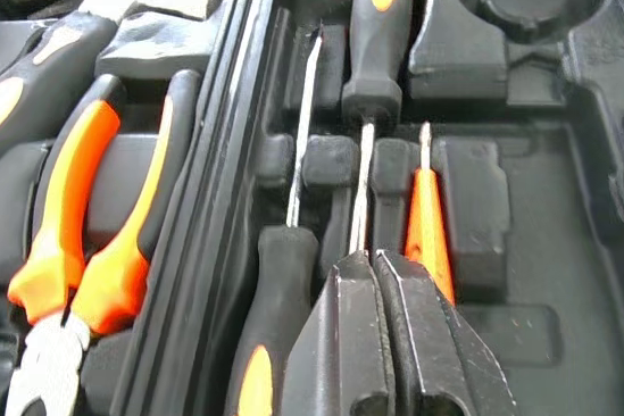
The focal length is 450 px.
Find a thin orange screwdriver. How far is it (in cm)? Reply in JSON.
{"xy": [427, 226], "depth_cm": 13.2}
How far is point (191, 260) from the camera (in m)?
0.133
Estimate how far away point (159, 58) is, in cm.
17.6
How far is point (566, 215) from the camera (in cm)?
14.8
